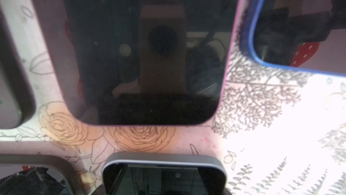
To center the silver-rimmed phone seen at <163, 159> on the gripper's axis, what sideways and vertical motion is required? Use centimetres.
right 0.2 cm; up 3.0 cm
